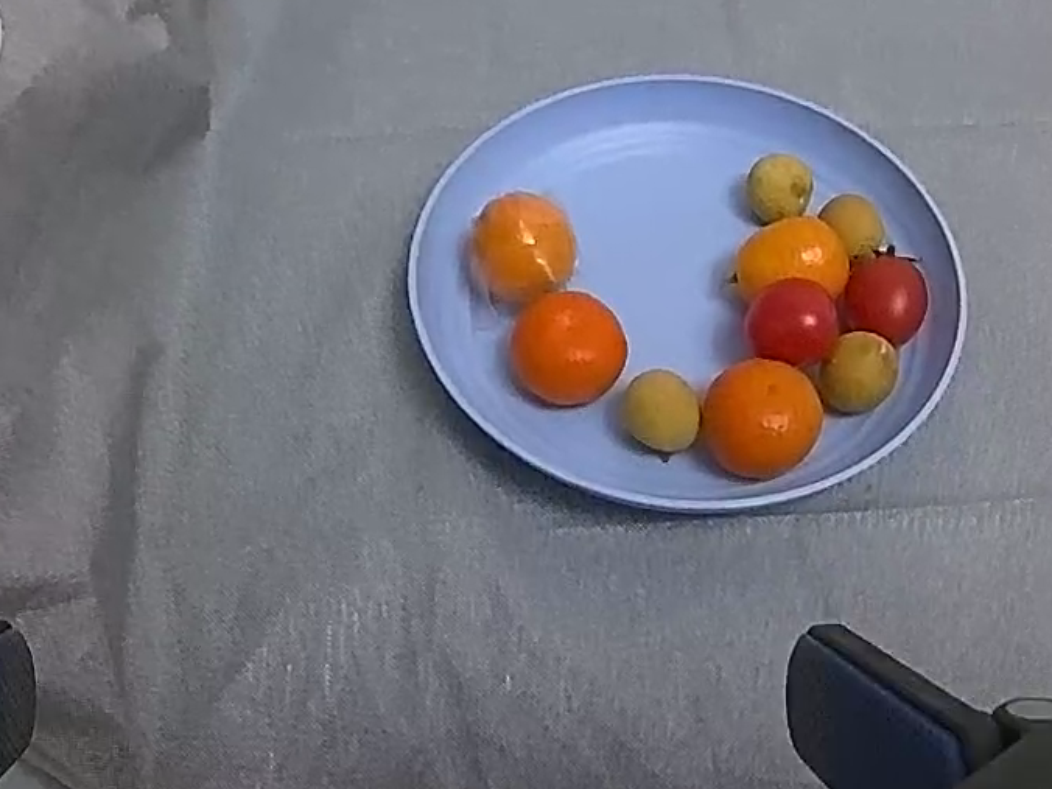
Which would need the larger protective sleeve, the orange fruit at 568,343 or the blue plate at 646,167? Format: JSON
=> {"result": "the blue plate"}
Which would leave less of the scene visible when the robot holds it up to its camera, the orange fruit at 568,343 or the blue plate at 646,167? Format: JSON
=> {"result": "the blue plate"}
